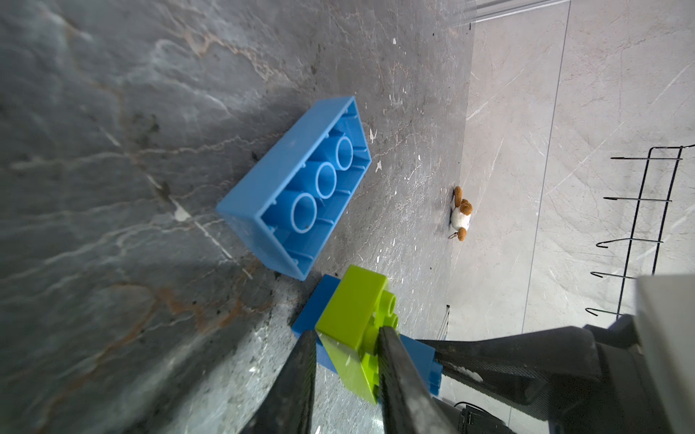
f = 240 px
[request] can u tell if the chunky blue plastic brick at [283, 208] is left or right of gripper
Options: right | left
[reply] left
[request] how far the lime-green brick at [360, 306] from gripper fingers
Options: 0.070 m | 0.043 m | 0.026 m | 0.016 m
[reply] 0.016 m
[request] Vertically, in the gripper's view, how far is the chunky blue plastic brick at [283, 208] from the jaws' center line?
Options: down: 0.054 m | up: 0.054 m
[reply] up: 0.054 m
